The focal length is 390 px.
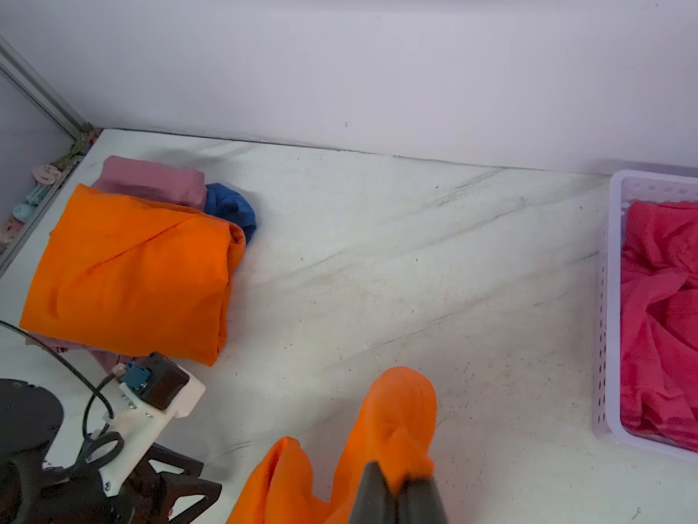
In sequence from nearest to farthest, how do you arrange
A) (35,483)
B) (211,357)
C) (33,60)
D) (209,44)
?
(35,483) → (211,357) → (209,44) → (33,60)

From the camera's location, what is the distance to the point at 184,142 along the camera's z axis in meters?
0.67

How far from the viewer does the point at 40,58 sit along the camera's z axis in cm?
64.6

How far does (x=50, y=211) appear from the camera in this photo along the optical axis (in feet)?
2.18

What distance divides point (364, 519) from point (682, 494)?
1.348 ft

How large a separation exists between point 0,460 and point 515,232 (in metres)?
0.48

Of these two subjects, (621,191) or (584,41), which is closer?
(584,41)

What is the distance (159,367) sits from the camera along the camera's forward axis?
0.34m

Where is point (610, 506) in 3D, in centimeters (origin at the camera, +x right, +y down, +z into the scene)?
(23.7, 20.7, 32.6)

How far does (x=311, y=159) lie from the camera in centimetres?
59.7

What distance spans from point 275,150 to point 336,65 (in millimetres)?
191

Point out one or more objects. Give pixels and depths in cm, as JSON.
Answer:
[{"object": "blue shirt", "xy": [234, 207], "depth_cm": 55.6}]

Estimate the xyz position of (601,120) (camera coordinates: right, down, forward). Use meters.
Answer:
(0.287, -0.150, 0.409)

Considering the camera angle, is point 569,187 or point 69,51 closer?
point 569,187

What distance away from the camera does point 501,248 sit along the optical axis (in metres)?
0.46

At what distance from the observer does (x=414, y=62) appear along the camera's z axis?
0.43 meters

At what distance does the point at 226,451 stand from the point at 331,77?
1.374ft

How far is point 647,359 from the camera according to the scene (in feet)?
1.02
